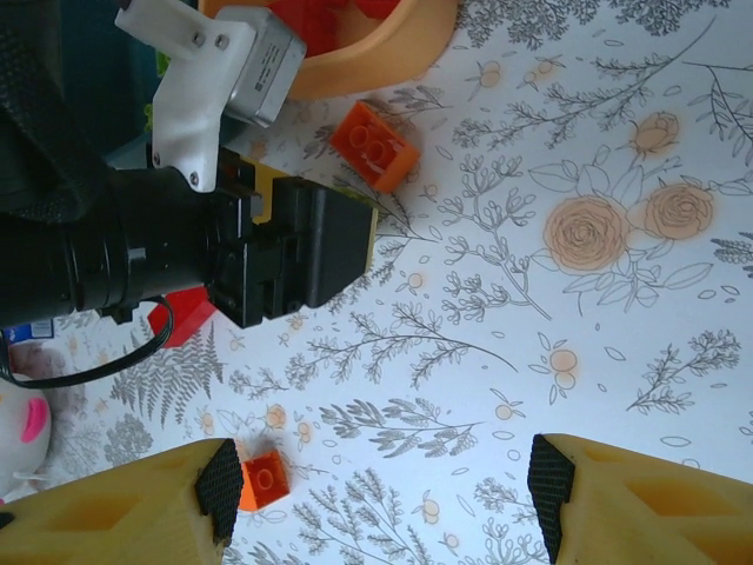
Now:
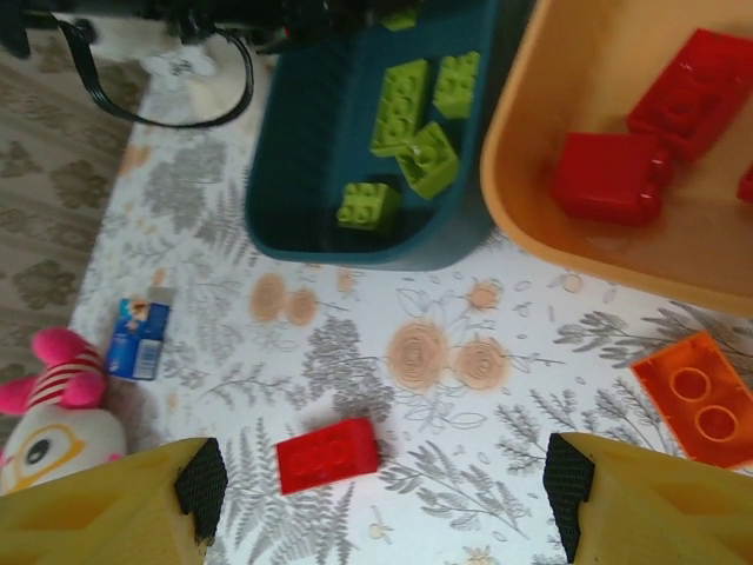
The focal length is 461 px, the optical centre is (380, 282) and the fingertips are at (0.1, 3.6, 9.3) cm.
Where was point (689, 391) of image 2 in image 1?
[358, 141]
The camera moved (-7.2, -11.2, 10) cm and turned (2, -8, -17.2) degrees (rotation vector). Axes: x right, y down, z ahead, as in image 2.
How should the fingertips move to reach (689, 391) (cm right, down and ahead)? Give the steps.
Match in image 1: (358, 141)
Lens distortion: small
Without the rotation = (358, 141) rotated by (-2, 8, 17.2) degrees = (462, 166)
Disparity in x = 462 - 689 = -227 px
Pixels from centre = 462 - 380 = 82 px
Depth = (focal length * move right - pixels from centre * move ahead) / disparity = (461 * (-7.2) - 82 * 10) / (-227) = (-3319.2 - 820) / (-227) = -4139.2 / (-227) = 18.2 cm
Right of the camera: about 12.4 cm
Down from the camera: about 4.4 cm
From the fingertips = (right, down, depth) - fingertips = (12.4, 4.4, 18.2) - (0.1, 3.6, 9.3) = (12.3, 0.8, 8.9) cm
Is that point where the fingertips would close? no
